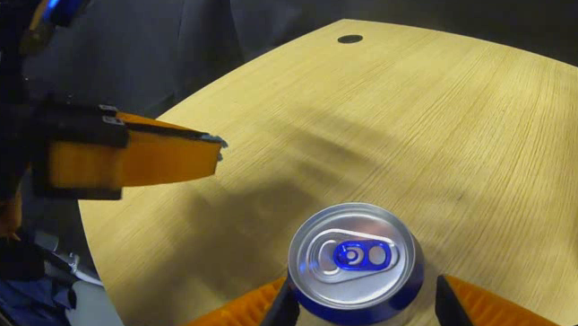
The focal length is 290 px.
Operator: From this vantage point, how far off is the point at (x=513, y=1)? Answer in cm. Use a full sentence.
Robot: As far as I can tell, the point at (x=513, y=1) is 30.0 centimetres from the camera.
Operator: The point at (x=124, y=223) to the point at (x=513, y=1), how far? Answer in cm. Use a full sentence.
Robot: The distance of the point at (x=124, y=223) from the point at (x=513, y=1) is about 71.2 centimetres.
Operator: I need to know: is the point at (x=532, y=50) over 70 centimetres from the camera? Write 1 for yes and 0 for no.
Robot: 0
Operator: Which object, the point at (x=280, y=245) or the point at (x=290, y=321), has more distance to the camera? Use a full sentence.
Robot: Comparing how far the point at (x=280, y=245) and the point at (x=290, y=321) are from the camera, the farther is the point at (x=280, y=245).
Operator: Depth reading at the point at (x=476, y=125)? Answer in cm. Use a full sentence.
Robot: Looking through the camera, the point at (x=476, y=125) is about 26.8 centimetres away.
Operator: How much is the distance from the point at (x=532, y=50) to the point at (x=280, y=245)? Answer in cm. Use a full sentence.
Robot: The straight-line distance between the point at (x=532, y=50) and the point at (x=280, y=245) is 55.1 centimetres.
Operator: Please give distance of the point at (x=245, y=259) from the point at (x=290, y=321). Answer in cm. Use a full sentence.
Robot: The actual distance between the point at (x=245, y=259) and the point at (x=290, y=321) is close to 11.9 centimetres.
